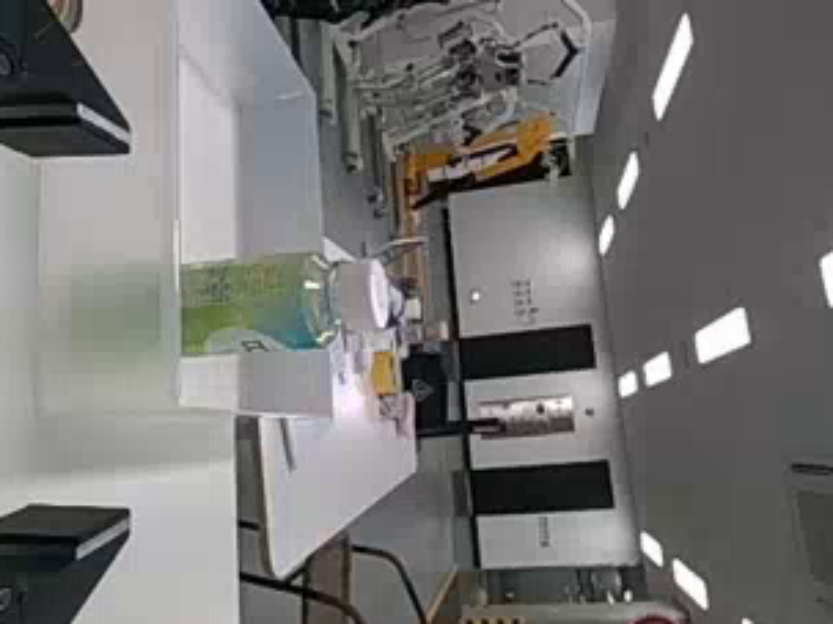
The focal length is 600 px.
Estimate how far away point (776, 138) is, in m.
3.487
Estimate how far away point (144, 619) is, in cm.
39.8
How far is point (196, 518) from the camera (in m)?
0.473
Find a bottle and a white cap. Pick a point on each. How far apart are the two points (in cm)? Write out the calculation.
Bottle: pixel (276, 303), depth ≈ 32.5 cm
White cap: pixel (364, 284), depth ≈ 33.1 cm
Difference in the image plane ≈ 4.9 cm
Depth difference = 33.1 − 32.5 = 0.6 cm
Distance = √(difference in the image plane² + depth difference²) = √(4.9² + 0.6²) = 4.9 cm
